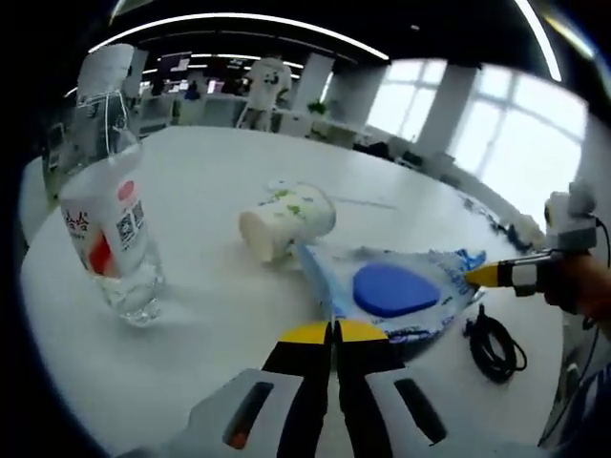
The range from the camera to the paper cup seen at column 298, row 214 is 18.4 centimeters.
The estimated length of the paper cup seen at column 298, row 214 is 9.7 centimeters.
